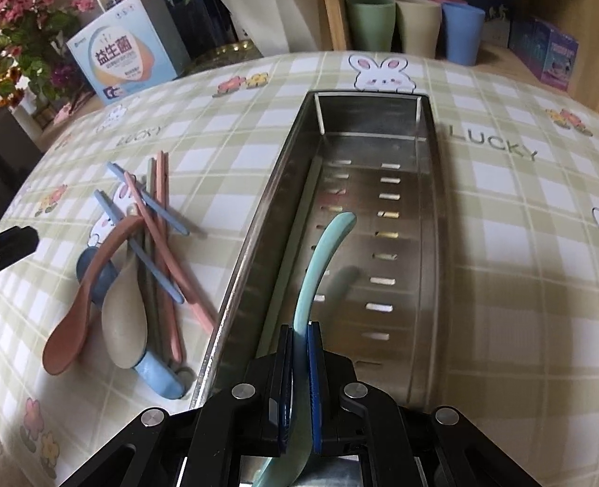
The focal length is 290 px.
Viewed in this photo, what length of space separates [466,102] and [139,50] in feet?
2.00

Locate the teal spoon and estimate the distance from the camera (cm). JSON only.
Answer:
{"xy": [320, 264], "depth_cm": 13.0}

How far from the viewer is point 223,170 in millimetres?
239

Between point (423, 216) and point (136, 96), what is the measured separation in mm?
552

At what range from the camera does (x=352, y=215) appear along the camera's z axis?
143 mm

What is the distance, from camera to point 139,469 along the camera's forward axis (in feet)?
0.13

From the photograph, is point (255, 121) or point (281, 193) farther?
point (255, 121)

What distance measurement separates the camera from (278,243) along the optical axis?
164mm

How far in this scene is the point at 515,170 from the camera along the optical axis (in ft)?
0.61

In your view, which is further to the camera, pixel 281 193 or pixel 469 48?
pixel 469 48

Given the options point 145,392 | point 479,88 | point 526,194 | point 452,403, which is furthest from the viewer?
point 479,88

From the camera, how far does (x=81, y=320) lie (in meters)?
0.17

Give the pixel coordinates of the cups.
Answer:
[417,24]

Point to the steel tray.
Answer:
(426, 245)

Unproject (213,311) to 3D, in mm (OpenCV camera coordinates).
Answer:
(-51, 40, 166)

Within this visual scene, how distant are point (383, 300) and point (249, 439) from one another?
11.0 centimetres

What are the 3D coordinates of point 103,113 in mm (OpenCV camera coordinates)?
(-410, -284, 466)

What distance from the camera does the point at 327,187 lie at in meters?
0.20

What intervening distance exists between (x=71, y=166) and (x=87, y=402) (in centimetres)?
39.7

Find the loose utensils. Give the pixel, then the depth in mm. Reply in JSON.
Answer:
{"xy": [140, 255], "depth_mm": 187}

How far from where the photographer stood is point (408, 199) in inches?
7.30
